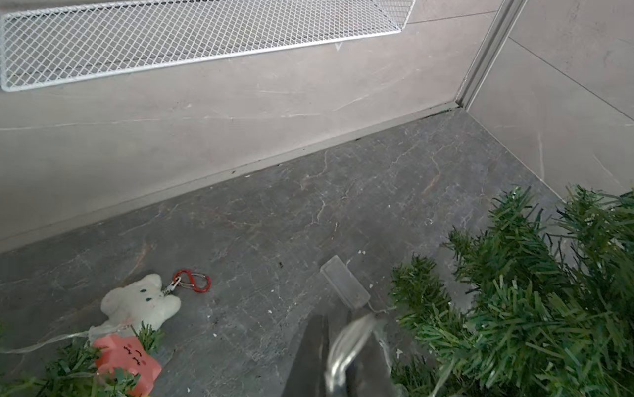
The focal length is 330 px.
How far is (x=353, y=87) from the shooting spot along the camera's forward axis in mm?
637

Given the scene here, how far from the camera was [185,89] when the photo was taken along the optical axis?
479 millimetres

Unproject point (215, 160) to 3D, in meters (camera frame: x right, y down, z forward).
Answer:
(-0.181, -0.068, 0.609)

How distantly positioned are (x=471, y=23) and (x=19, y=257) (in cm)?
87.3

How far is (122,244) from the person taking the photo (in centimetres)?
51.7

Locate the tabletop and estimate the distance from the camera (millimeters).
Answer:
(275, 197), 599 millimeters

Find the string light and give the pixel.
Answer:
(351,341)

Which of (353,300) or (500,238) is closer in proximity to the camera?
(500,238)

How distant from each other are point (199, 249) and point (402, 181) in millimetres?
385

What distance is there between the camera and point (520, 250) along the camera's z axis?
26.7cm

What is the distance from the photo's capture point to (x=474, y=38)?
27.97 inches

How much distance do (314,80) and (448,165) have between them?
34.5 cm

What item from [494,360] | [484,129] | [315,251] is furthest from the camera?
[484,129]

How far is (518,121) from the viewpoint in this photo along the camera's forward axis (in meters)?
0.77

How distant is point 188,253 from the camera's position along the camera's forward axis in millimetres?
524

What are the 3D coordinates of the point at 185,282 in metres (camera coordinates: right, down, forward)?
(-0.181, 0.105, 0.499)

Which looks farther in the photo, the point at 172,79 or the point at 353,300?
the point at 353,300

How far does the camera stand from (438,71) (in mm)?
737

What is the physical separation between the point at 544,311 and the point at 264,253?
39.2cm
